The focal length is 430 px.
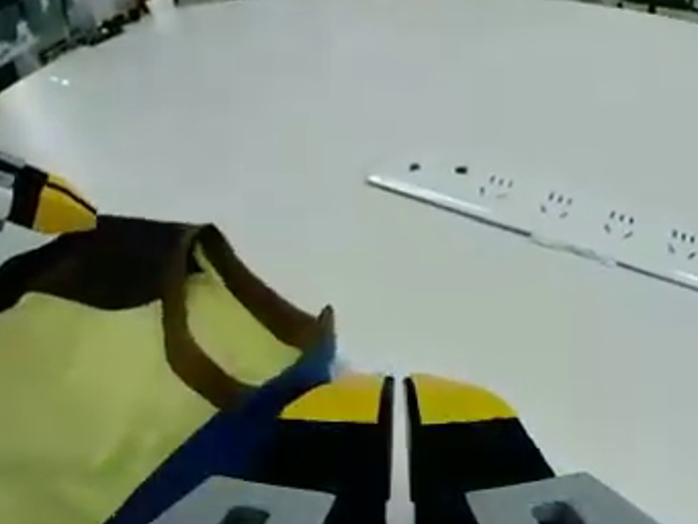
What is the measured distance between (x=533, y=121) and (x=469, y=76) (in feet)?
0.375

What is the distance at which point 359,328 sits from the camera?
0.218 m

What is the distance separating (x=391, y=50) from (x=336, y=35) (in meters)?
0.142

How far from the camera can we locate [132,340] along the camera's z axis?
22.8cm

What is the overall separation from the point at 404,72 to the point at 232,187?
0.237m

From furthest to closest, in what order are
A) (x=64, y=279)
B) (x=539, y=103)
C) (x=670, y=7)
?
(x=670, y=7) > (x=539, y=103) > (x=64, y=279)

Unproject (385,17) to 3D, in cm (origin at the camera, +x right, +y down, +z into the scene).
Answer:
(5.4, -40.0, 63.1)

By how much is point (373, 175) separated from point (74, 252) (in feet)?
0.732

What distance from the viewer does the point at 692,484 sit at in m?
0.117

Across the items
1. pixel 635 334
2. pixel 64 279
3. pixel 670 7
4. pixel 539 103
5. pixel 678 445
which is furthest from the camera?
pixel 670 7

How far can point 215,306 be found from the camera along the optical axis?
0.232m

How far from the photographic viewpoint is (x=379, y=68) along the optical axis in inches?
18.20

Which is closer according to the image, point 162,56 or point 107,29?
point 162,56

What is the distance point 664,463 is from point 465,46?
1.627ft

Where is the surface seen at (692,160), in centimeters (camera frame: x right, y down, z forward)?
(25.8, -6.6, 24.4)

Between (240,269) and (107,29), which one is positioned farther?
(107,29)

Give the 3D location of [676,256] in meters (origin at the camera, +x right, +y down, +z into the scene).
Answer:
(0.184, 0.005, 0.195)

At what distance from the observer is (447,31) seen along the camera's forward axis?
0.524 metres

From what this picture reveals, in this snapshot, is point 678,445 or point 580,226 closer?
point 678,445

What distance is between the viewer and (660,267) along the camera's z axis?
19.4 centimetres

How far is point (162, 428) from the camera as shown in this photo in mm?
185

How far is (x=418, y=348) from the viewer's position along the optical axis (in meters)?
0.202

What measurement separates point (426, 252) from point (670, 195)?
0.171m
